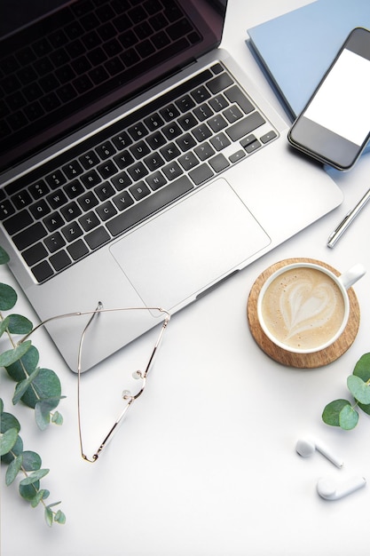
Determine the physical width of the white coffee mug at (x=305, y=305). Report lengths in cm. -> ~8.3 centimetres
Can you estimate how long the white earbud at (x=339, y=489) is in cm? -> ~4.4 centimetres
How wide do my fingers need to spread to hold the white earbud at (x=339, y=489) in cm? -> ~1.8 centimetres
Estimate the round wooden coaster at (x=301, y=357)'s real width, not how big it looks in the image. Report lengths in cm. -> ~10.3 centimetres
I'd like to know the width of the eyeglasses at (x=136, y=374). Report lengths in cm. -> ~14.1 centimetres
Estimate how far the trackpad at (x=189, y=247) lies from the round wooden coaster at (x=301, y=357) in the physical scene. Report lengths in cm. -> ~14.6 centimetres
